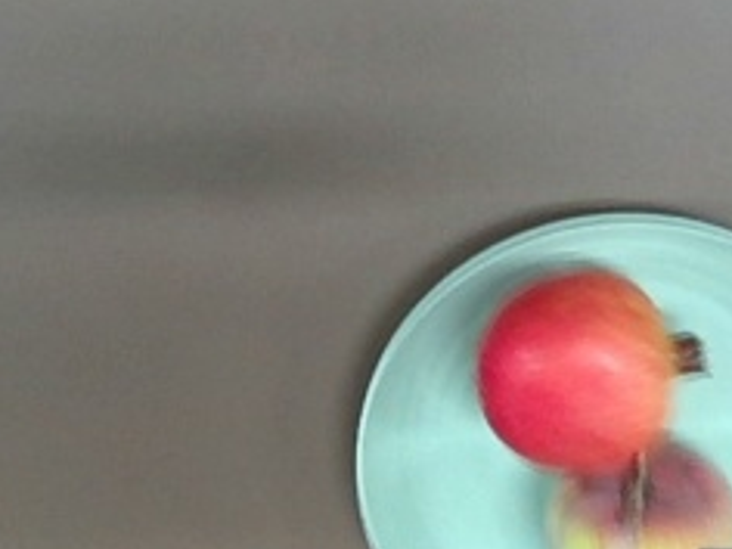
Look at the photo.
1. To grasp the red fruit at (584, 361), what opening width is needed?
7.4cm
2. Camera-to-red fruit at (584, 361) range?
43.2cm
